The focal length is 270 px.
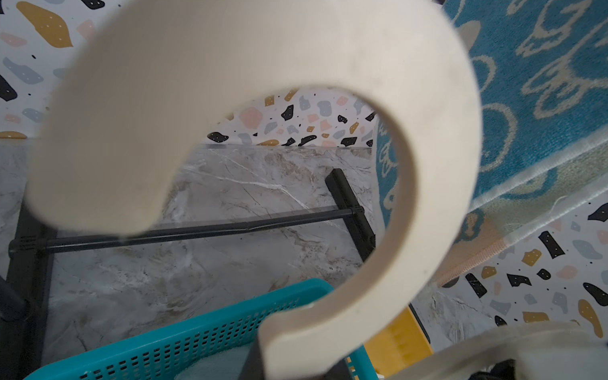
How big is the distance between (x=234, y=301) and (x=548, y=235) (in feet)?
2.104

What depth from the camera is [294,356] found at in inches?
2.68

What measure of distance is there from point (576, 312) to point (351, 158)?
1.810 feet

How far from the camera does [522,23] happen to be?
21.4cm

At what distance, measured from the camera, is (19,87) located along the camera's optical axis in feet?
1.199

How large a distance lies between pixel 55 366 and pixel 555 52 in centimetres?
45.5

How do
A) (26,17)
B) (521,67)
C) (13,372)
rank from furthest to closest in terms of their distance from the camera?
(26,17) → (13,372) → (521,67)

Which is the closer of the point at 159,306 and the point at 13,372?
the point at 13,372

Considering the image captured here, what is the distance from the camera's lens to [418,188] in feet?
0.180

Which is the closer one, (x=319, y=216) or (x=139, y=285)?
(x=139, y=285)

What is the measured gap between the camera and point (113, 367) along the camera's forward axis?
260 millimetres

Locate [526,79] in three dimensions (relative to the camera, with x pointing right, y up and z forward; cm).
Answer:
(15.6, 7.3, 19.8)

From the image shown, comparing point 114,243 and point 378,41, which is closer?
point 378,41

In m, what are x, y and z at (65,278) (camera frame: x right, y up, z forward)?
(-0.322, -0.111, 0.347)

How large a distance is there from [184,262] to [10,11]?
0.372 metres

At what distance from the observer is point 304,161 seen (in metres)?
0.691

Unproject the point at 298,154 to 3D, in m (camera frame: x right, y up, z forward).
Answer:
(-0.017, 0.084, 0.696)

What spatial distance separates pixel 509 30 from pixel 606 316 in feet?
1.979

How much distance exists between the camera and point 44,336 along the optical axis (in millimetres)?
307

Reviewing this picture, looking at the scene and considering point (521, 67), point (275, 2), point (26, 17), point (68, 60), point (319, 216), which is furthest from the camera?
point (319, 216)

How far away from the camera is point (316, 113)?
64.9 cm

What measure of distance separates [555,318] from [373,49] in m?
0.790

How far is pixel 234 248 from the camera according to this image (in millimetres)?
475
